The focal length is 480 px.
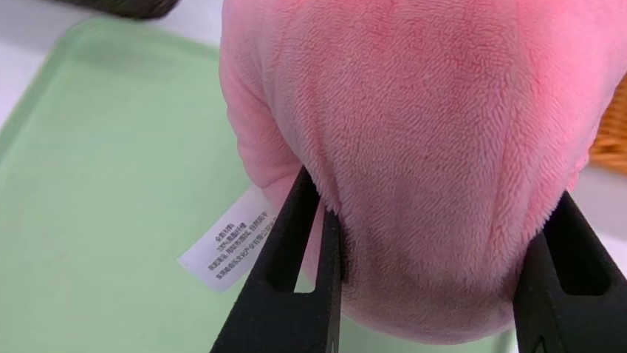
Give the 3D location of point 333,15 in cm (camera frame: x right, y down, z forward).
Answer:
(0.4, -2.7, 8.2)

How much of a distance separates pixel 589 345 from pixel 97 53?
0.414 m

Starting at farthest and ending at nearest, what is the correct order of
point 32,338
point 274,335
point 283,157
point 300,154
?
point 32,338 > point 283,157 > point 300,154 > point 274,335

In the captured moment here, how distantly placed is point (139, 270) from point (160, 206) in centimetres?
4.4

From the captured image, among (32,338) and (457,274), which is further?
(32,338)

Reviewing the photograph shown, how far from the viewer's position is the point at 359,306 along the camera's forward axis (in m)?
0.106

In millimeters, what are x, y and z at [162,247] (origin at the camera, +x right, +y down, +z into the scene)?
(-99, 47, 336)

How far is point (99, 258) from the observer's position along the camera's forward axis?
343 millimetres

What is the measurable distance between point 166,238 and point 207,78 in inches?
4.78

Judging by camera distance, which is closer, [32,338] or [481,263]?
[481,263]

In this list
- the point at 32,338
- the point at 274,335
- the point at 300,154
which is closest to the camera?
the point at 274,335

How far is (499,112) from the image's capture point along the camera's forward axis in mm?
71

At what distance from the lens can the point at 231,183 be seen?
34.1cm

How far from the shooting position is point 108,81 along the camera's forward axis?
1.279 ft

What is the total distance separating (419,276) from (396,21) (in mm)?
48

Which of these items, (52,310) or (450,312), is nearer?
(450,312)

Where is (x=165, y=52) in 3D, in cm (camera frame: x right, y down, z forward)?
(-11.3, -9.6, 38.8)

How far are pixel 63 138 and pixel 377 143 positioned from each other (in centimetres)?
35.9

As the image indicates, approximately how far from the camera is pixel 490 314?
0.092 m

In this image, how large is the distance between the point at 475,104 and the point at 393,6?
0.022m

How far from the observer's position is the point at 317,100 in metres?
0.083

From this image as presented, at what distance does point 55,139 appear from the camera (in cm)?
38.2

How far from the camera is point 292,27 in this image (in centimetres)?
8.6
